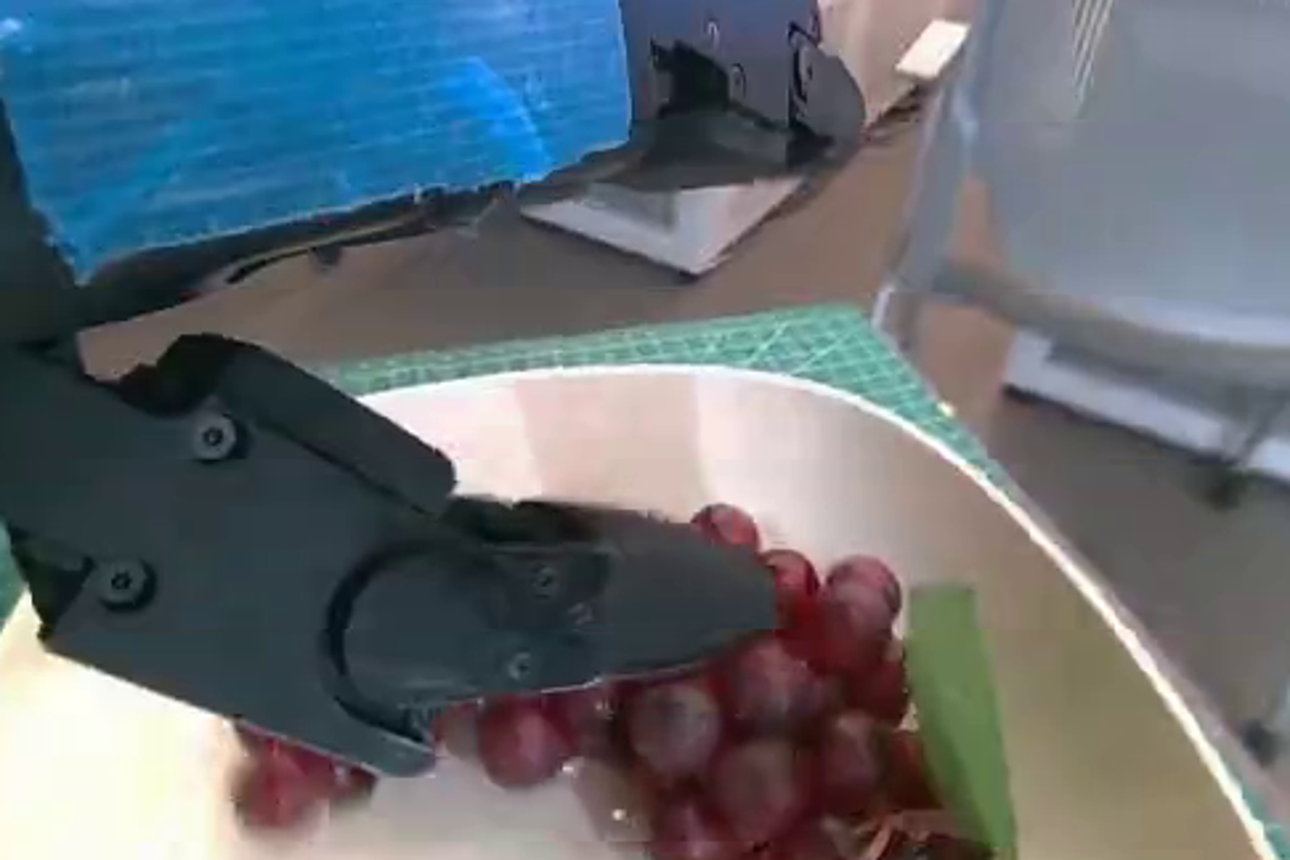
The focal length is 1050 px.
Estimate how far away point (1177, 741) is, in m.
0.21
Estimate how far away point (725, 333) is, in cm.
42.3
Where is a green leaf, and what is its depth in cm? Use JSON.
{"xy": [951, 678], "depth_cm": 21.0}
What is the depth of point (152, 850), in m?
0.21
